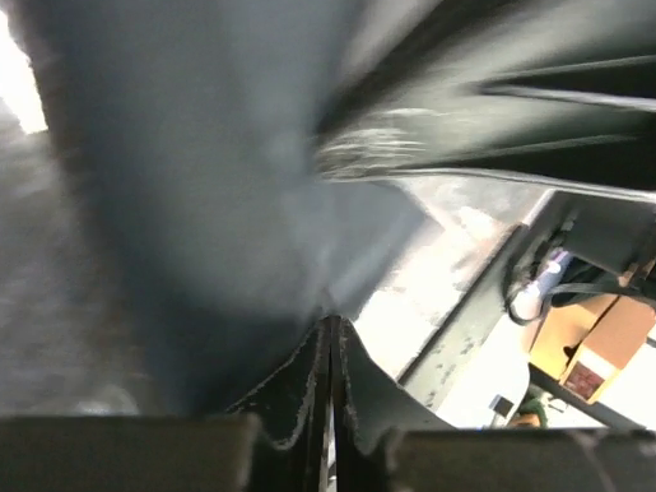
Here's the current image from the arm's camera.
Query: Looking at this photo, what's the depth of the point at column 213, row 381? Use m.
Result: 0.127 m
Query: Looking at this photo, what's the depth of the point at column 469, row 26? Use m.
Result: 0.089 m
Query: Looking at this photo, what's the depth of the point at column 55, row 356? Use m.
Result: 0.087 m
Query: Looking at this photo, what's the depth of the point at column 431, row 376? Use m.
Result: 0.318 m
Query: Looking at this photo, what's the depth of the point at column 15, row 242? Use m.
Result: 0.073 m
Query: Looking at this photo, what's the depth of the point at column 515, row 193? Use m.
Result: 0.288 m
